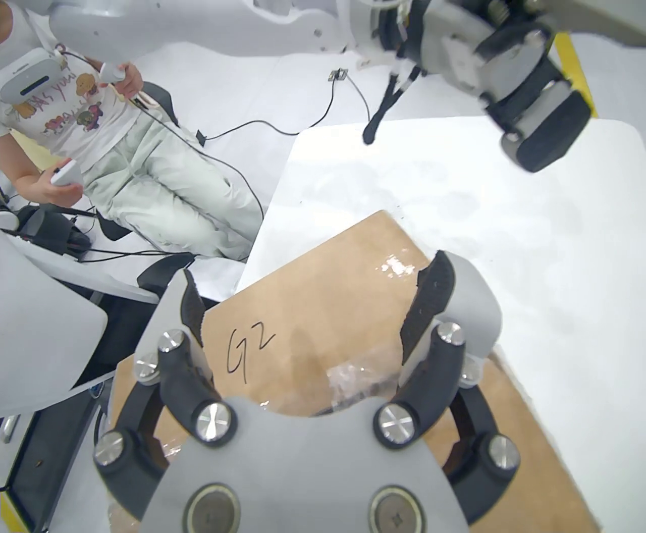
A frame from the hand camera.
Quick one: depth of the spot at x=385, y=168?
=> 0.411 metres
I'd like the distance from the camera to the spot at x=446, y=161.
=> 0.375 metres
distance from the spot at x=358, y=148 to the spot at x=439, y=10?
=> 0.327 metres
